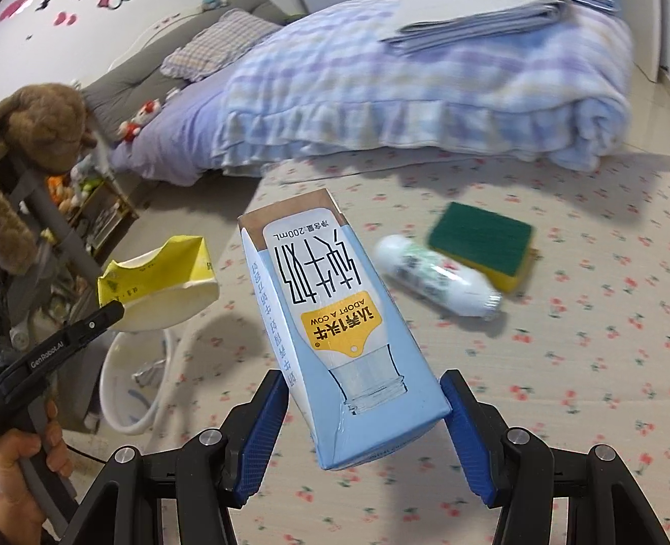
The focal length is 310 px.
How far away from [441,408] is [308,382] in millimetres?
44

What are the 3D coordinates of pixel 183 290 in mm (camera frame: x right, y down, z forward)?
(-136, 14, 257)

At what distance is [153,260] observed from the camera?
0.247 meters

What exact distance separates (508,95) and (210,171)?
4.386 ft

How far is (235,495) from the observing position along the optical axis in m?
0.057

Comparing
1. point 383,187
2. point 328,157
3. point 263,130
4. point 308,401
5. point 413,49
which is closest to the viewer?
point 308,401

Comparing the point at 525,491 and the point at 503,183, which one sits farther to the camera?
the point at 503,183

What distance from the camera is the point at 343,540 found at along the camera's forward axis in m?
0.171

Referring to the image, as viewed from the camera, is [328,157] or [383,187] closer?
[383,187]

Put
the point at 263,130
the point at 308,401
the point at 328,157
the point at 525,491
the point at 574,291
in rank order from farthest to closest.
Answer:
the point at 263,130 → the point at 328,157 → the point at 574,291 → the point at 308,401 → the point at 525,491

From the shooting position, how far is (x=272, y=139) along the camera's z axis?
0.475 meters

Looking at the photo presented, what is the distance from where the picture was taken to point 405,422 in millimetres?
88

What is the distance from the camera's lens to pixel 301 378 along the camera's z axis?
0.322ft

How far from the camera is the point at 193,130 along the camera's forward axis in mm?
765

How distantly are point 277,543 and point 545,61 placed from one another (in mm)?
489

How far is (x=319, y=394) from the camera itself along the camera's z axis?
9.5 centimetres

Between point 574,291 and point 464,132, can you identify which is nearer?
point 574,291

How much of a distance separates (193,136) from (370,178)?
658 millimetres

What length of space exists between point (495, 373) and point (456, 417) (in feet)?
0.491

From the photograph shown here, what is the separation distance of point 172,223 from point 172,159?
0.361 m

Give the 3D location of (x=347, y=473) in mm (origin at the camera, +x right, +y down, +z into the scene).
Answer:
(6, 153, 204)

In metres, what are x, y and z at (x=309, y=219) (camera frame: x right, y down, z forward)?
(-0.011, -0.022, 0.131)

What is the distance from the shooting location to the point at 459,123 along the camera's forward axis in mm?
282
